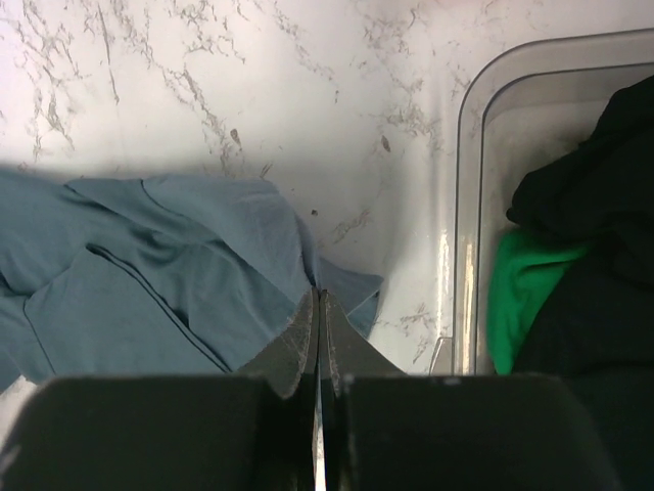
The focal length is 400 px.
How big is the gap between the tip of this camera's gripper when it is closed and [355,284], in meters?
0.182

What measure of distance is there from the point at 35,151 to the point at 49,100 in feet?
0.172

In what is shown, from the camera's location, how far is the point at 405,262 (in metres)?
0.328

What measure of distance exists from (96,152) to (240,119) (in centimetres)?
15.0

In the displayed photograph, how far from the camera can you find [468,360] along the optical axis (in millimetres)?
239

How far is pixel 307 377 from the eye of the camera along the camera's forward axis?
7.5cm

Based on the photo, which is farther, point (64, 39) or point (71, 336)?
point (71, 336)

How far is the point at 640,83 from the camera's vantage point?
0.225m

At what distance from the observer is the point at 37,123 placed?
0.384 metres

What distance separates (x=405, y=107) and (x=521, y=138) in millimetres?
89

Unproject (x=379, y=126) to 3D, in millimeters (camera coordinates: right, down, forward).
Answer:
(43, -95, 317)

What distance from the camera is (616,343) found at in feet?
0.776

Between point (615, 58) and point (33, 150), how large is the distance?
478 mm

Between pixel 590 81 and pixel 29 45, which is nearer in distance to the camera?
pixel 590 81

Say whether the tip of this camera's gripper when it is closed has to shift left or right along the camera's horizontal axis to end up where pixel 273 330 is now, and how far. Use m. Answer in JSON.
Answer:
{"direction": "left", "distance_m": 0.044}

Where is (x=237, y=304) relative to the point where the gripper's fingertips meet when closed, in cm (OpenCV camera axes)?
(-7.7, 3.2, 21.3)

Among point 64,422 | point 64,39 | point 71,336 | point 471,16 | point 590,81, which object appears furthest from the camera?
point 71,336

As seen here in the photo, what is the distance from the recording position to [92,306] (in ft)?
1.301

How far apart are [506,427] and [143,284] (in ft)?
1.275

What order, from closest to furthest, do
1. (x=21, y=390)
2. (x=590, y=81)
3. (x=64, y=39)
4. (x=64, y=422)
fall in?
(x=64, y=422) < (x=590, y=81) < (x=64, y=39) < (x=21, y=390)

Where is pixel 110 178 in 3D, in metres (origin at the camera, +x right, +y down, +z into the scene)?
(-0.196, -0.062, 0.362)

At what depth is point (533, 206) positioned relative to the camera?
0.266 metres

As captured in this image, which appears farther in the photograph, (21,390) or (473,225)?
(21,390)

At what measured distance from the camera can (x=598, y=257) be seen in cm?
24.2

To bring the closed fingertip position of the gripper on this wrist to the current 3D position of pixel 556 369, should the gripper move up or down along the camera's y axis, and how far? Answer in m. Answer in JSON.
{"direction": "down", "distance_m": 0.058}

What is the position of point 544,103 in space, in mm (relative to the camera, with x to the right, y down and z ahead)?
(150, -98, 271)

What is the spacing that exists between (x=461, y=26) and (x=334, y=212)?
0.556 ft
